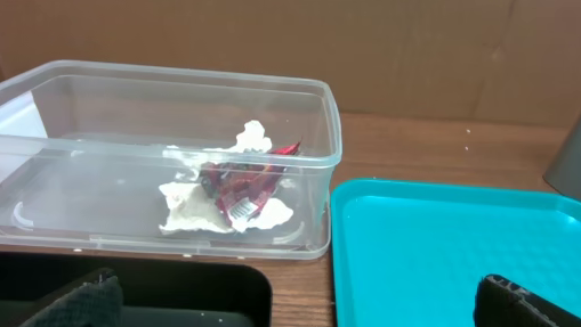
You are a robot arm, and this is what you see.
1. What distance separates pixel [481, 32] from pixel [469, 313] in mm?
Best guess: 437 millimeters.
2. What's the distance to pixel [481, 32] from the camera position in mm?
That's 549 millimeters.
3. At what distance from the camera does pixel [469, 313] appear in mm?
288 millimeters from the camera.
4. What depth would a depth sensor at the camera report for pixel [404, 191] in mm?
Depth: 412 millimeters.
5. Is the camera closer to pixel [491, 259] than to pixel [65, 292]?
No
6. From the viewpoint of this shot, is pixel [27, 189] under 190 millimeters away?
No
